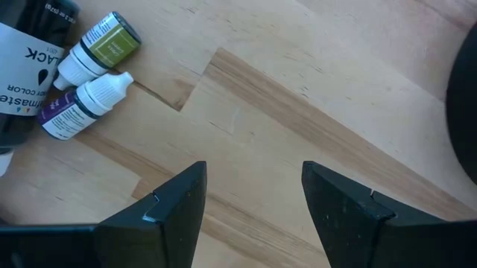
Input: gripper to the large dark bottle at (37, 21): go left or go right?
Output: Left.
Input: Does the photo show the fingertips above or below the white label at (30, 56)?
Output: Below.
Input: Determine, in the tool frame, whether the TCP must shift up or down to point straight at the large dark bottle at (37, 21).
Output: Up.
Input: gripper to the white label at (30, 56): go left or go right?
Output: Left.
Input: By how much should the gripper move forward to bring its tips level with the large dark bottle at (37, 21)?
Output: 1.9 cm.
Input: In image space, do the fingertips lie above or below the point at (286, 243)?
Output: Above.
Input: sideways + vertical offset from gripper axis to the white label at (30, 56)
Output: Left by 10.2 cm and up by 5.0 cm.
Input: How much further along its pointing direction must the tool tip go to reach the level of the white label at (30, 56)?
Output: 1.5 cm.
